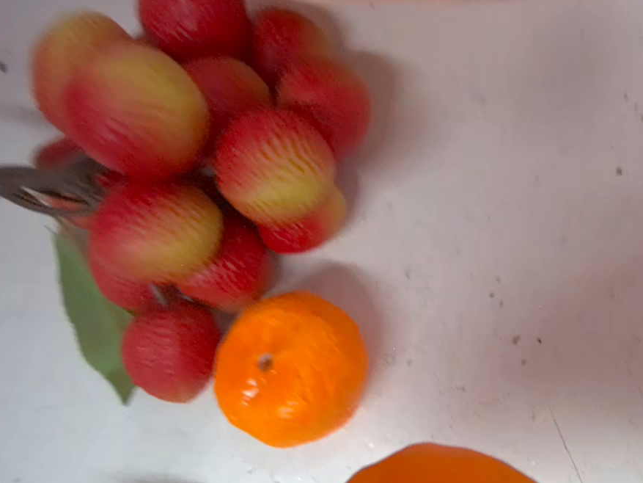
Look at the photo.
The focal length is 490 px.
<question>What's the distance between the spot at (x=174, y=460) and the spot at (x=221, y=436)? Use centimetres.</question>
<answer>About 2.5 centimetres apart.</answer>
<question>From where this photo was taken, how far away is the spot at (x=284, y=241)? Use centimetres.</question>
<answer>The spot at (x=284, y=241) sits about 20.4 centimetres away.</answer>
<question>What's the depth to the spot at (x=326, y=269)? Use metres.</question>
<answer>I'd estimate 0.236 metres.</answer>
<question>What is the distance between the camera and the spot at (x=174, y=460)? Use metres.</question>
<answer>0.244 metres, roughly.</answer>
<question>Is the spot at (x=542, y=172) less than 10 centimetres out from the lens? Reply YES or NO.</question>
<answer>NO.</answer>
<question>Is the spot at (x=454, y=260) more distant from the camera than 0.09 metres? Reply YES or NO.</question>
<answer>YES.</answer>
